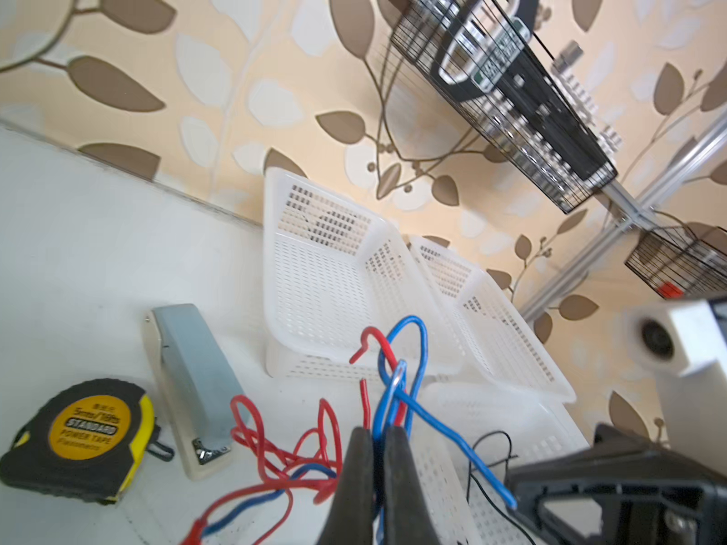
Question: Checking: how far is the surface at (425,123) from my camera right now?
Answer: 53 cm.

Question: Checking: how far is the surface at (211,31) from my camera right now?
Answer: 42 cm.

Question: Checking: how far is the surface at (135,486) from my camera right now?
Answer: 24 cm.

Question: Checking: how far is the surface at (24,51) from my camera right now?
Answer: 41 cm.

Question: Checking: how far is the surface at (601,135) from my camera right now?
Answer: 42 cm.

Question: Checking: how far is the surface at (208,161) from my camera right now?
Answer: 52 cm.

